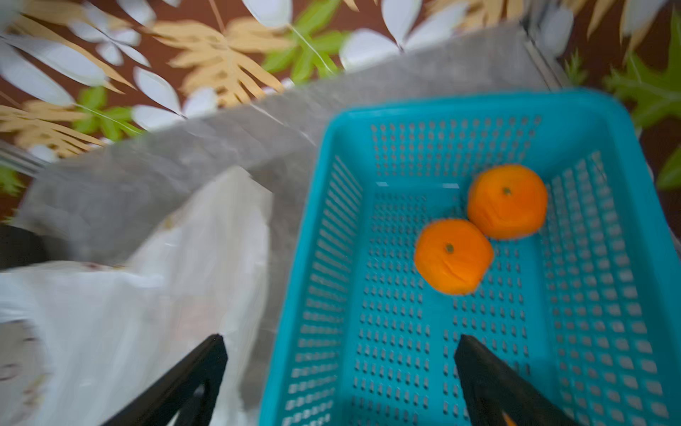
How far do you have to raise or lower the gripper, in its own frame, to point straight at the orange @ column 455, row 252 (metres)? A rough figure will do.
0.05 metres down

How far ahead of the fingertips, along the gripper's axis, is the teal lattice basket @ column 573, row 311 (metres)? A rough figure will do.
0.09 metres

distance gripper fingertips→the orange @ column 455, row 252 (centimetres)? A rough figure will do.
18 centimetres

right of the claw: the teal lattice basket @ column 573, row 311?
yes

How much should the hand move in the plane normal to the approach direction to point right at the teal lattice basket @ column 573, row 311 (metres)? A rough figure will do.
0.20 metres right and 0.08 metres down

